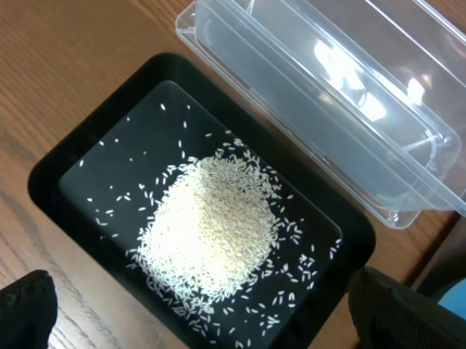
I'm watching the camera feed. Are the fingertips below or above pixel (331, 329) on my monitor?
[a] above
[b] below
[a] above
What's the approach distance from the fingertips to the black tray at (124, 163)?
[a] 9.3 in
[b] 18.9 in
[a] 9.3 in
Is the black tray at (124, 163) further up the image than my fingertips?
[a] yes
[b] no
[a] yes
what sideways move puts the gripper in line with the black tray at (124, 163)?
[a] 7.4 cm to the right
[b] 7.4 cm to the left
[b] 7.4 cm to the left
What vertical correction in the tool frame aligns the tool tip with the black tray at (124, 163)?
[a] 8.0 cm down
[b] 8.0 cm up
[a] 8.0 cm down
